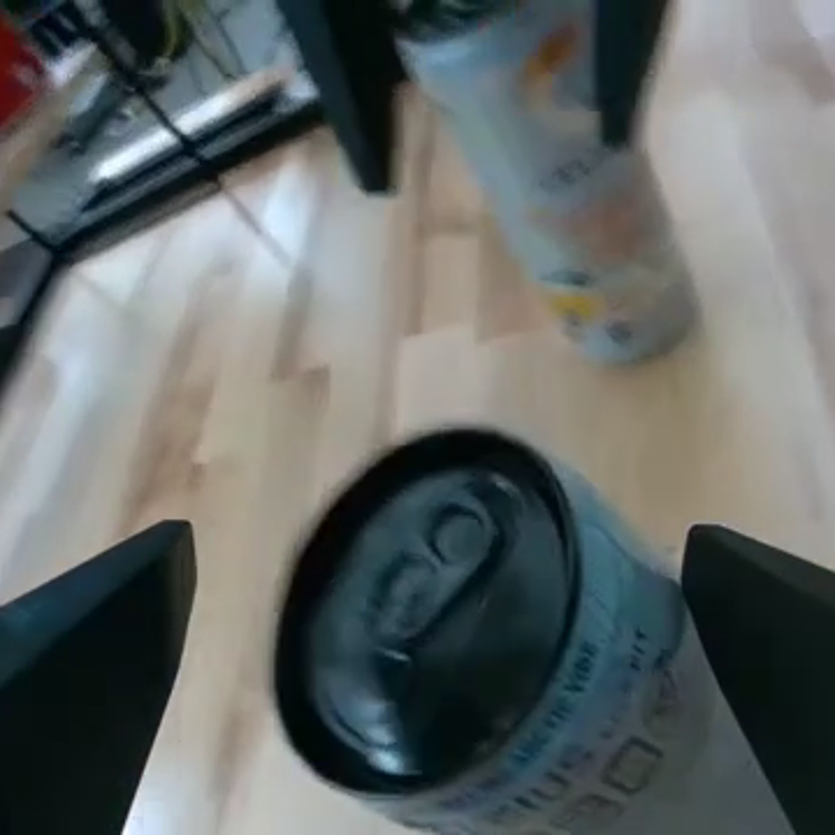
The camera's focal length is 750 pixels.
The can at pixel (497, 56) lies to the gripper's right.
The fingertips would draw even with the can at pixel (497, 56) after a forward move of 5.4 inches.
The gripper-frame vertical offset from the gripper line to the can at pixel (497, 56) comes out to 3.2 inches up.
